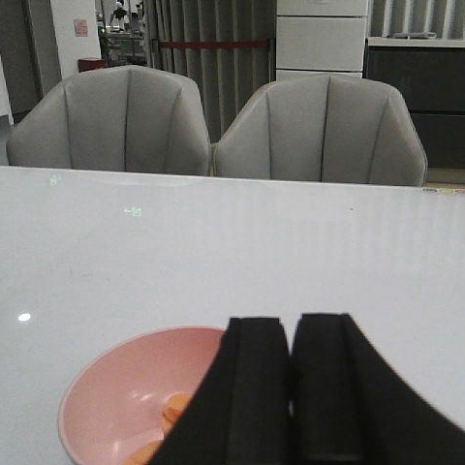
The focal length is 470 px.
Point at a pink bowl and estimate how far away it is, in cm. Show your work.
Location: (114, 401)
Endpoints: (116, 346), (161, 417)
Span in the image = √((161 − 116)² + (417 − 346)²) = 84 px
Actual span ≈ 6.6 cm
Distance from the camera = focal length × actual span / span in the image = 470 × 6.6 / 84 = 36.9 cm
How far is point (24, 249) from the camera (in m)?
0.64
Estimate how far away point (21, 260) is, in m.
0.61
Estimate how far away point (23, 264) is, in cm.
59.8
